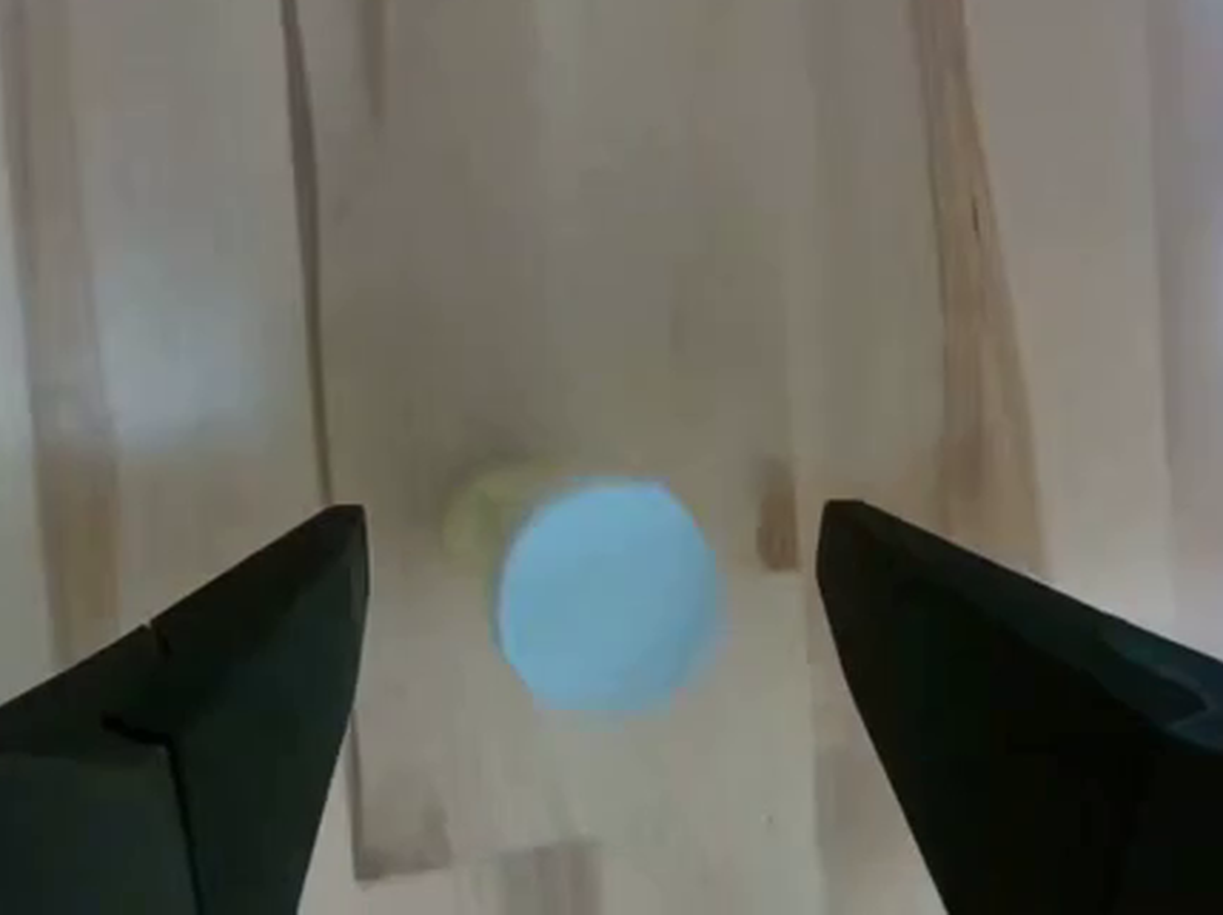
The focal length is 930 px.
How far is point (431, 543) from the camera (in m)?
0.16
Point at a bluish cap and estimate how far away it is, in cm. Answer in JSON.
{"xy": [605, 591], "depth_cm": 10.4}
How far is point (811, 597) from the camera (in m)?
0.18
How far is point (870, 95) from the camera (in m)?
0.18
